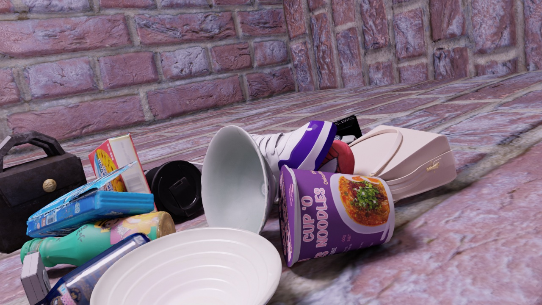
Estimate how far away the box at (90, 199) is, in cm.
62.2
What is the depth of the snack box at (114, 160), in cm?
68.8
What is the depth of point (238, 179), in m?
0.499
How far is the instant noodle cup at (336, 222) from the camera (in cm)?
47.3
